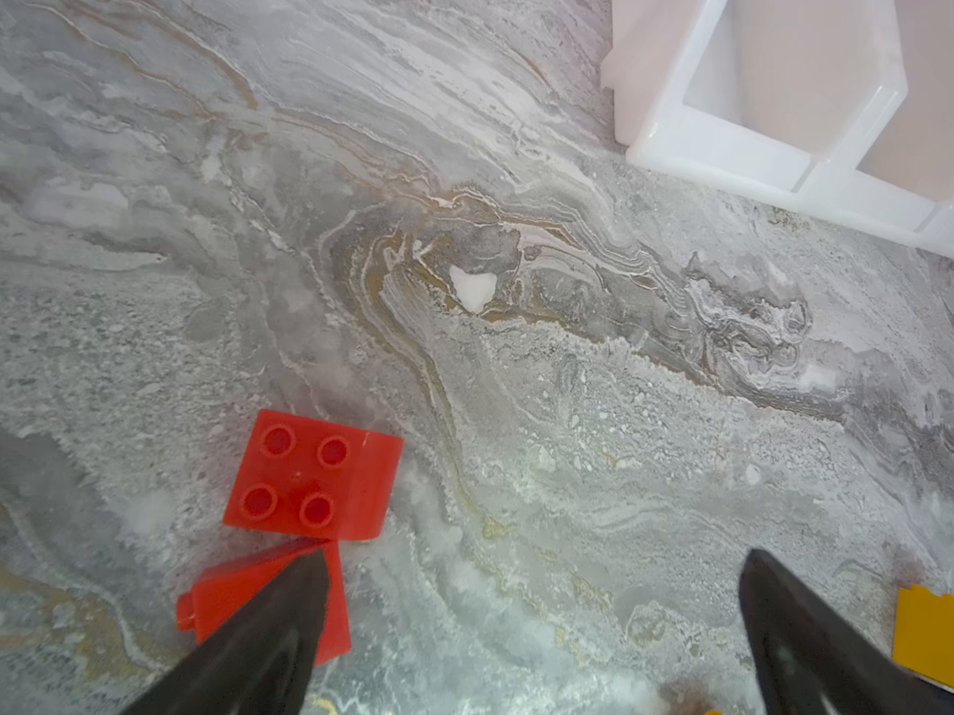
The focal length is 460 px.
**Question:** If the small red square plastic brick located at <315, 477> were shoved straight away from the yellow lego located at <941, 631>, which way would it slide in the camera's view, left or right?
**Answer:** left

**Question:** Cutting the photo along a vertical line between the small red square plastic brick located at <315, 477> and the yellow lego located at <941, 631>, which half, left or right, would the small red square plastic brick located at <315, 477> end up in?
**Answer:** left

